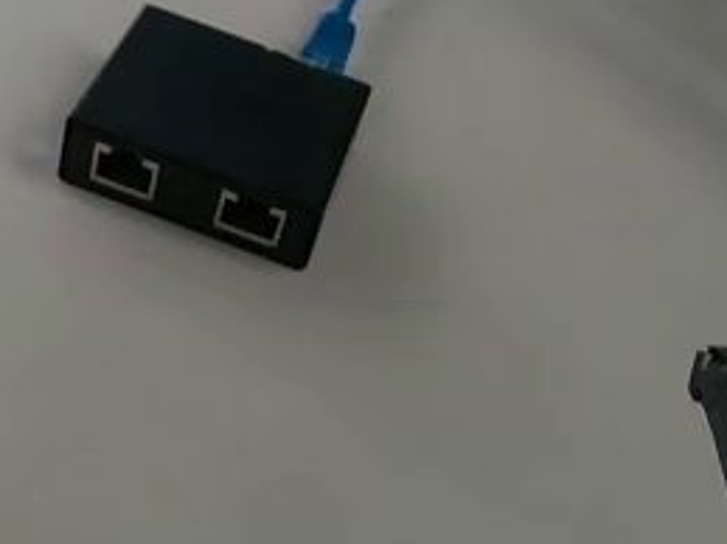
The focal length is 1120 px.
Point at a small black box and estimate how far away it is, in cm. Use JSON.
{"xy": [203, 130], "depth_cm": 20.8}
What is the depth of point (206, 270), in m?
0.206
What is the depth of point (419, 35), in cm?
25.4
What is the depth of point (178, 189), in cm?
20.7
